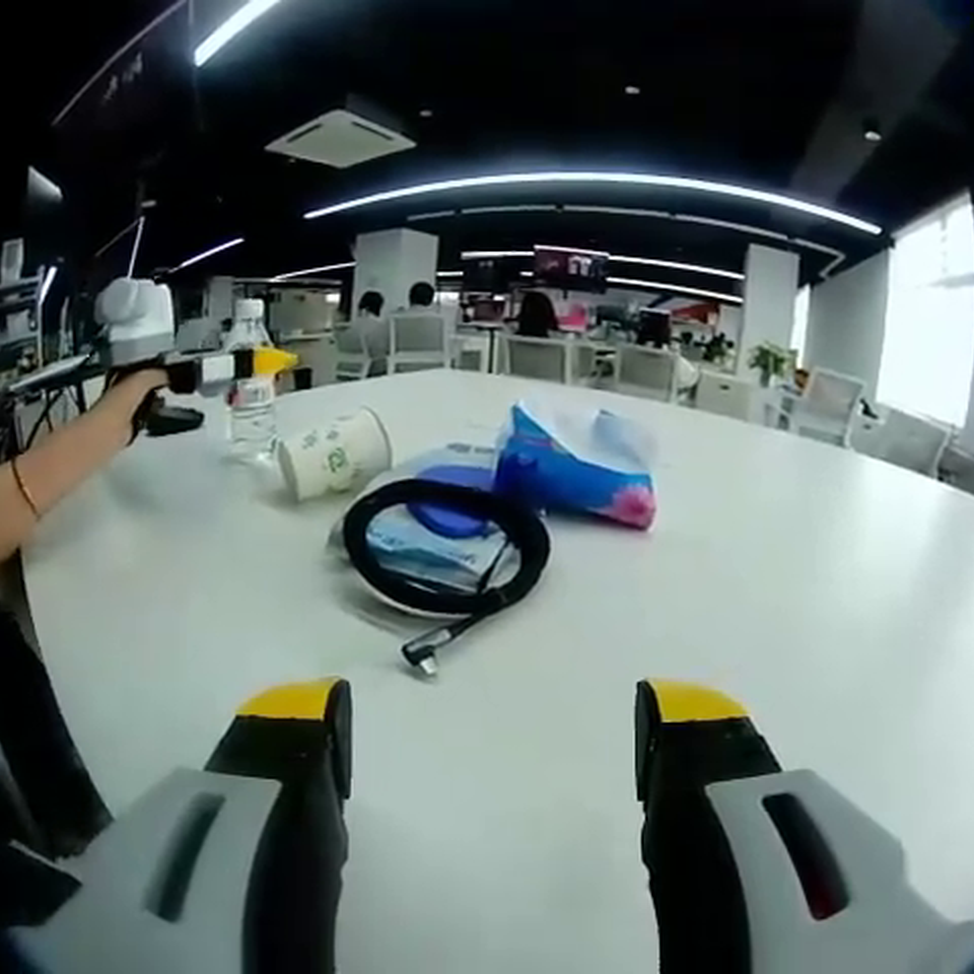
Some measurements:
1. Which sits closer to the frame's right border: the blue-and-white tissue pack at [565, 461] or the white paper cup at [331, 457]?
The blue-and-white tissue pack.
2. In a mirrored copy of this image, which would be further left, the white paper cup at [331, 457] or the blue-and-white tissue pack at [565, 461]?
The blue-and-white tissue pack.
